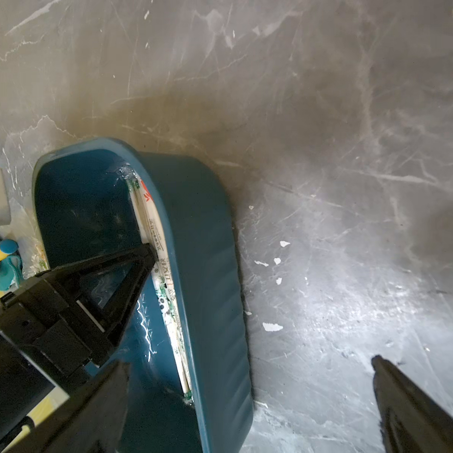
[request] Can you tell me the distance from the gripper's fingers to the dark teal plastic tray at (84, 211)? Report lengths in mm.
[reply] 198 millimetres
